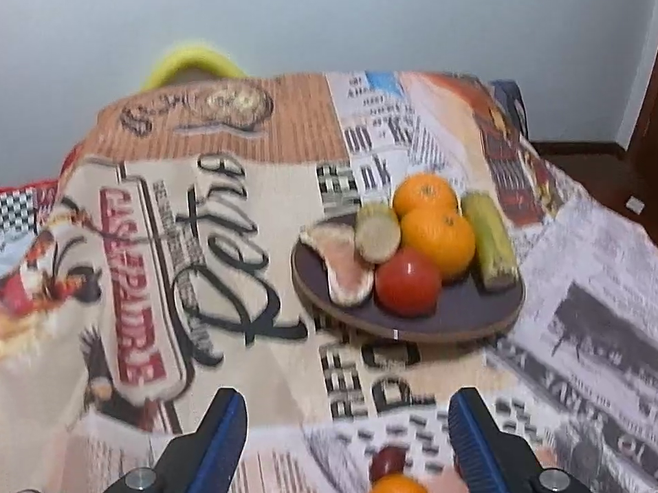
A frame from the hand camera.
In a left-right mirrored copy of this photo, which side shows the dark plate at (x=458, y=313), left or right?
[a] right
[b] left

[b] left

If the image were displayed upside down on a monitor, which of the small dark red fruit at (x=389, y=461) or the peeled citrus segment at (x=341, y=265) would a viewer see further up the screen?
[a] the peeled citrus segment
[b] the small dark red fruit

[b] the small dark red fruit

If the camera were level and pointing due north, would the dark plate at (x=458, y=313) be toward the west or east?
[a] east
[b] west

[a] east

